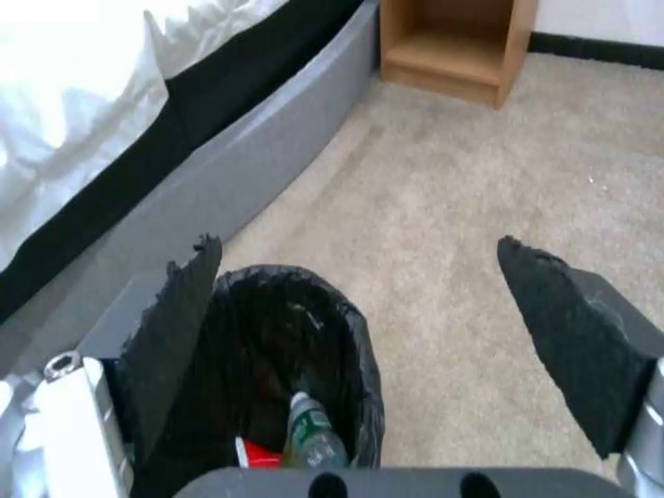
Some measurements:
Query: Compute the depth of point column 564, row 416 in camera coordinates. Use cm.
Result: 52.8
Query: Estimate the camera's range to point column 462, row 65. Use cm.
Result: 102.7
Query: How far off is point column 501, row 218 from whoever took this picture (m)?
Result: 0.769
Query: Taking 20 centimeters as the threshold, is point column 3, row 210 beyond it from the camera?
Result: Yes
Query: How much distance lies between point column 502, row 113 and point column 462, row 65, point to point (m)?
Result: 0.165
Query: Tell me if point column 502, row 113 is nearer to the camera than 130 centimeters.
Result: Yes
